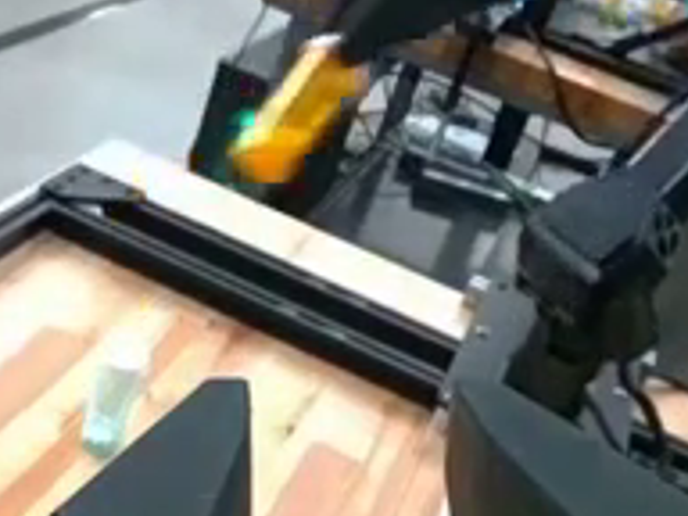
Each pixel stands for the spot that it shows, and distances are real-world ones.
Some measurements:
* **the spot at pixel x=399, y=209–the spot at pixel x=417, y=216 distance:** 5 cm
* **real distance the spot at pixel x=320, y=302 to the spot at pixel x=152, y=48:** 311 cm
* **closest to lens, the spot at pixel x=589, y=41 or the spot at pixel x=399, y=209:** the spot at pixel x=589, y=41
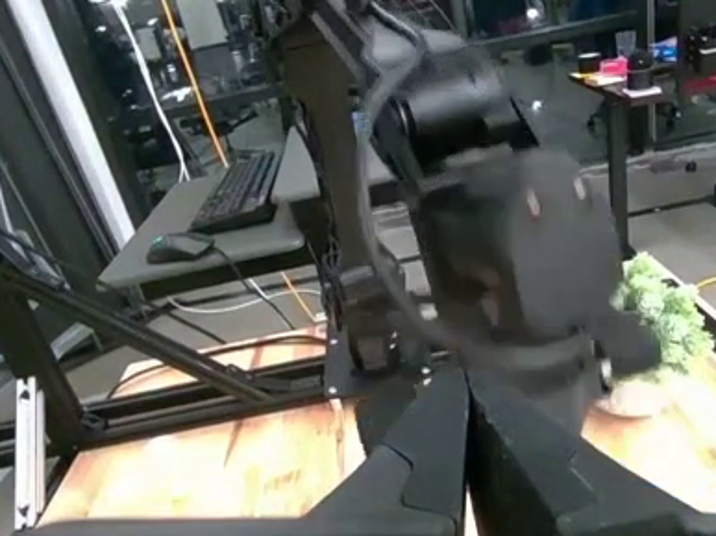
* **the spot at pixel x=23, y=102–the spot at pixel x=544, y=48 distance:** 278 cm
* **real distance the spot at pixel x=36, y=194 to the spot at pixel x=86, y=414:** 266 cm
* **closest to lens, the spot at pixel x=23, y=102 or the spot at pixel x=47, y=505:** the spot at pixel x=47, y=505
